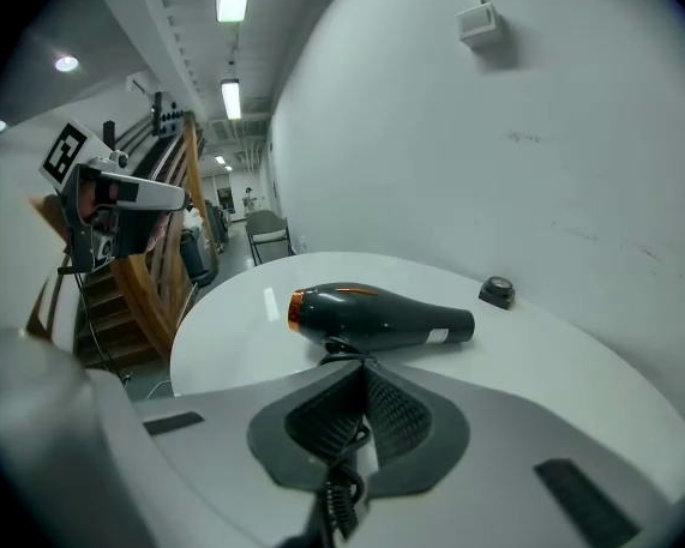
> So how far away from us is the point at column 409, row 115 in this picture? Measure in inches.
About 15.4 inches
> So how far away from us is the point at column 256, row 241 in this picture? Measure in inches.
About 79.2 inches
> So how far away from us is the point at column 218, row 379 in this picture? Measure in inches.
About 7.8 inches
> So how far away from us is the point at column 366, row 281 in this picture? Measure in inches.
About 16.2 inches
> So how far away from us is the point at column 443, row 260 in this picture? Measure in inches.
About 17.5 inches
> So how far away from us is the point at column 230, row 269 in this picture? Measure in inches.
About 97.8 inches
